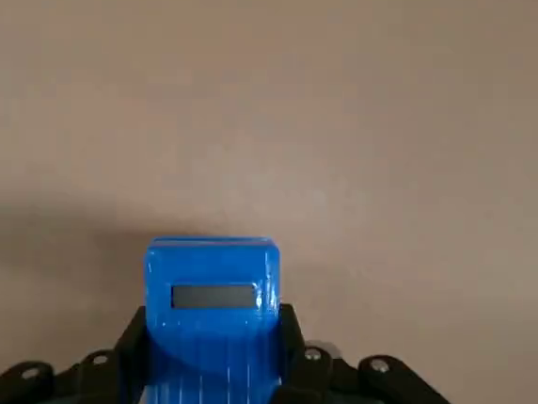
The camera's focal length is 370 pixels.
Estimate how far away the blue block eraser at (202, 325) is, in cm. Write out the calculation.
True span: about 4.8 cm
Edge pixels: (147, 325), (277, 325)
Span in the image = 277 - 147 = 130 px
Depth = focal length * true span / span in the image = 370 * 4.8 / 130 = 13.7 cm
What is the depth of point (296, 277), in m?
0.219
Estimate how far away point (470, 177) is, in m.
0.239
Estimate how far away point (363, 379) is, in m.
0.099
